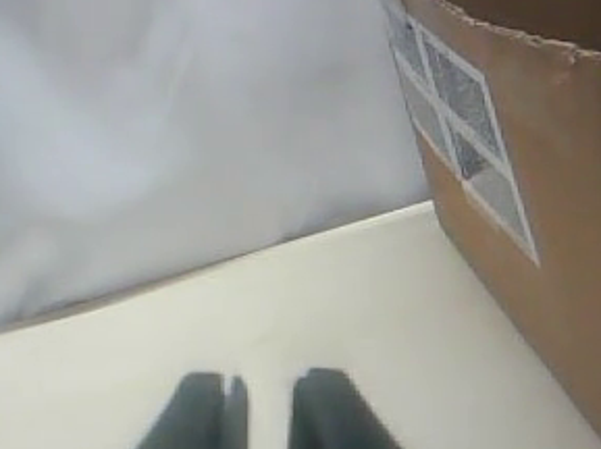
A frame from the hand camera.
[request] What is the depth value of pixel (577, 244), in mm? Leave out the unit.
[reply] 369
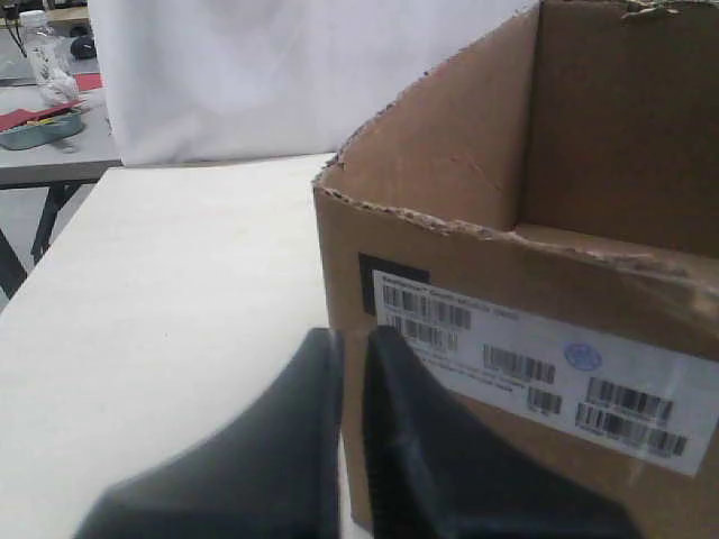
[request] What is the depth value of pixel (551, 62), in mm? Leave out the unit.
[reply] 426
